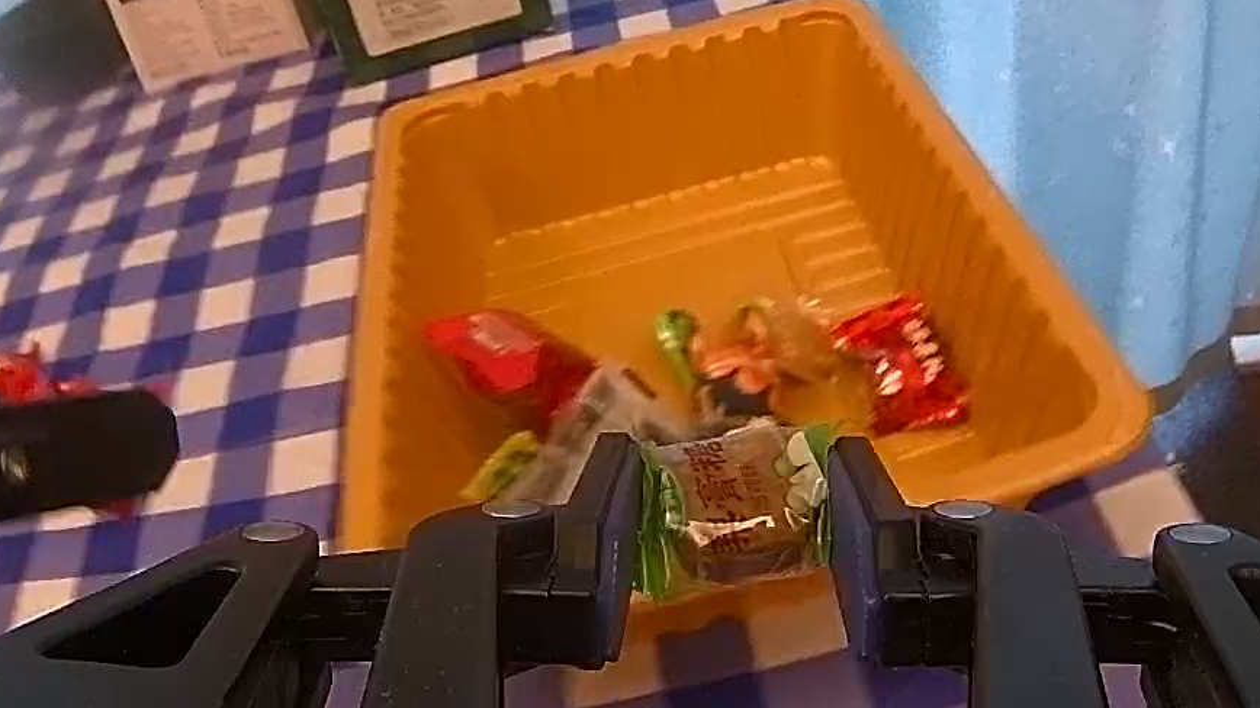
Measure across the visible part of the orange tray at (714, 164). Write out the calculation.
Physical span ≈ 22.4 cm
Opposite edges: (361, 287), (1037, 242)
Span in pixels = sqrt((1037 - 361)^2 + (287 - 242)^2) = 677 px
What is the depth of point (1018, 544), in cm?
8.9
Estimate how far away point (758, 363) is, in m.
0.361
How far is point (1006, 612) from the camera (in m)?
0.077
